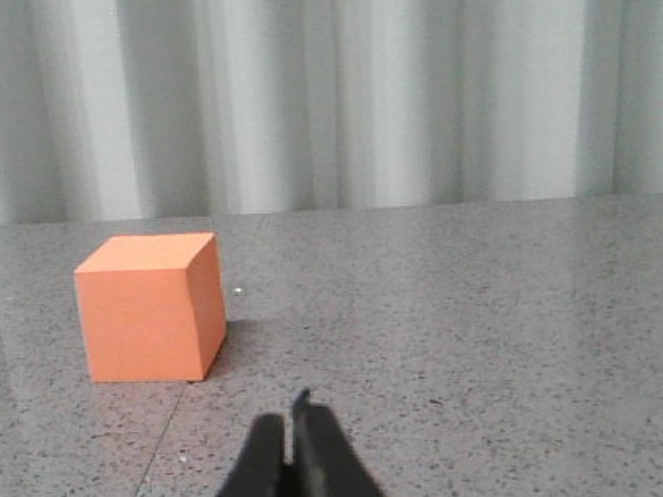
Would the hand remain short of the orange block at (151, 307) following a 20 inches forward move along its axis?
No.
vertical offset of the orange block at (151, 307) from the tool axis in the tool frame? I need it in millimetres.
The gripper's vertical error to the orange block at (151, 307), expressed in its own frame, is 92 millimetres down.
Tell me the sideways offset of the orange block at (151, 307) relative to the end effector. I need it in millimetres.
70 millimetres left to line up with the orange block at (151, 307).
